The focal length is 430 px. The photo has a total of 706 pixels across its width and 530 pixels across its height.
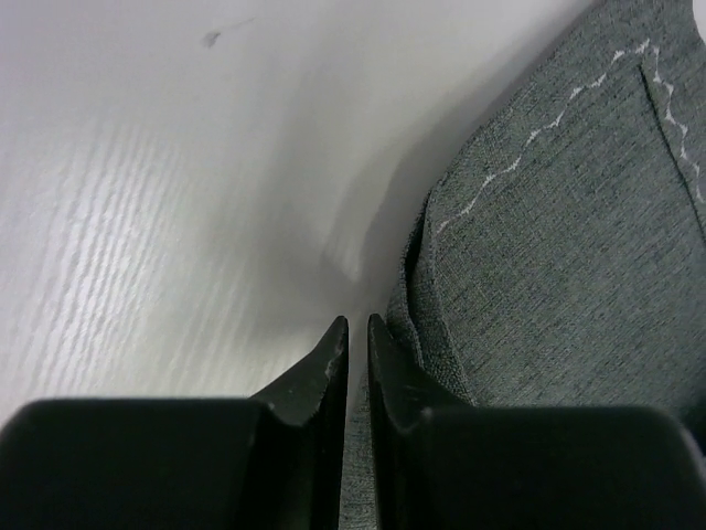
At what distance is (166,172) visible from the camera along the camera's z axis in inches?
5.00

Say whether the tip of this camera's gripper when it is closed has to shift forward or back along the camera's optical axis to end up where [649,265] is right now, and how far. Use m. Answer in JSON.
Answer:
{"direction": "forward", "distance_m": 0.034}

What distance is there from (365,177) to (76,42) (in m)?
0.088

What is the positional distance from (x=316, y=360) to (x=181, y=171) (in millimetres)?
71

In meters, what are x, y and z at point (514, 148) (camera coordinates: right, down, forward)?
(0.055, -0.042, 0.151)

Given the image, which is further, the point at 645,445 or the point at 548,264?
the point at 548,264

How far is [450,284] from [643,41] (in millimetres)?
111

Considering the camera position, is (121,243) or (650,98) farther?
(650,98)

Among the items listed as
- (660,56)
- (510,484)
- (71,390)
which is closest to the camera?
(510,484)

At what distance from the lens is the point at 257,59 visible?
12.5 centimetres

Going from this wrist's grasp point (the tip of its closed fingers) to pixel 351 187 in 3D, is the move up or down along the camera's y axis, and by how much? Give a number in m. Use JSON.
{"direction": "up", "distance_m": 0.045}

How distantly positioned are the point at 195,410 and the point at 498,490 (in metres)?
0.024

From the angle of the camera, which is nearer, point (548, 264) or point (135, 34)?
point (135, 34)

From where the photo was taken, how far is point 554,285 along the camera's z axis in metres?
0.173

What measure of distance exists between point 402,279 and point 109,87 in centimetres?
10.5

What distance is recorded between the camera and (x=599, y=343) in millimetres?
188

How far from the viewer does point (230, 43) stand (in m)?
0.123

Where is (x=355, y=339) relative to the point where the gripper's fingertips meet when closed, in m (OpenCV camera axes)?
(0.000, 0.007, 0.008)

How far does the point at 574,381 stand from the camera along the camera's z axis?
18.9 cm

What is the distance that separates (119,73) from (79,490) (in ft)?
0.394

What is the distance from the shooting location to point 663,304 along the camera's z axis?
0.192 metres

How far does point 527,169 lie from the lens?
155 mm

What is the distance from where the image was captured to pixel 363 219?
5.77 inches

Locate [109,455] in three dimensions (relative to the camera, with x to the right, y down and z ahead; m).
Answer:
(-0.019, 0.014, 0.032)

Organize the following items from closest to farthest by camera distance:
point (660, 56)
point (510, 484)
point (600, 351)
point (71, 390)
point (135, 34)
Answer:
point (510, 484), point (135, 34), point (71, 390), point (660, 56), point (600, 351)

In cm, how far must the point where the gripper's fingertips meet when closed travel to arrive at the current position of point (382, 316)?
1.3

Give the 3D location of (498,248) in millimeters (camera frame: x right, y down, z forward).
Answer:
(52, -7, 161)
